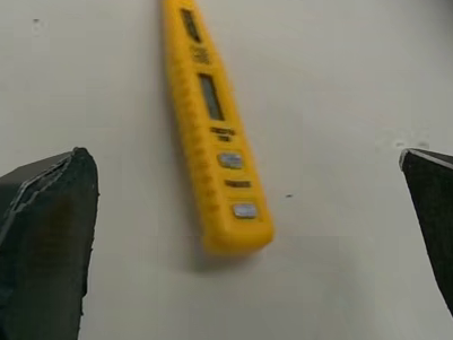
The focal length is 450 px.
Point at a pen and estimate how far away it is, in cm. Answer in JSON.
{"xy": [209, 106], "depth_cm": 11.9}
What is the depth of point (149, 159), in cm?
11.6
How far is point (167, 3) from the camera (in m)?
0.137
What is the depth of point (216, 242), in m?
0.101
